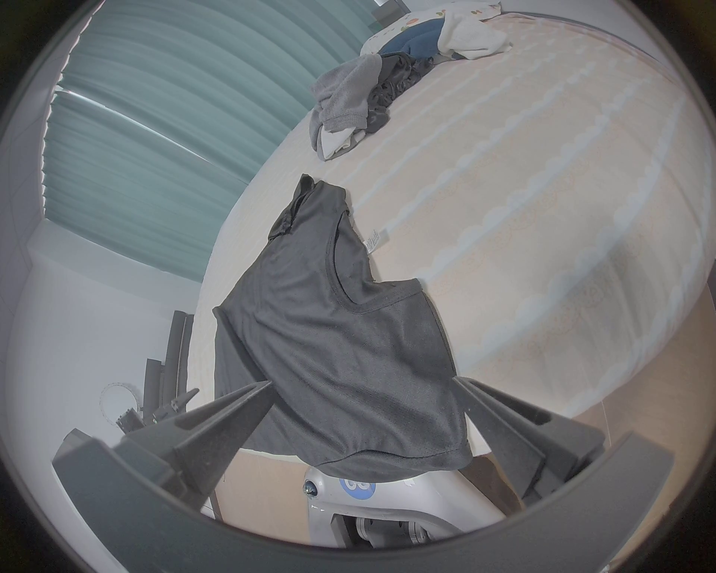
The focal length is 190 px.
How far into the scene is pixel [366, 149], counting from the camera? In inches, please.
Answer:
11.6 inches.
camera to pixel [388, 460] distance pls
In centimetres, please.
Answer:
12.1 centimetres.
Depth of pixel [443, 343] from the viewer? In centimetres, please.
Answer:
13.3 centimetres.
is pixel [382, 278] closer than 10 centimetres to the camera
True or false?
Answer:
False.
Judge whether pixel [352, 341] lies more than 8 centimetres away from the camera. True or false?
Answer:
True.
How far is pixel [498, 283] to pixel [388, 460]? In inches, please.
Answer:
6.3 inches.
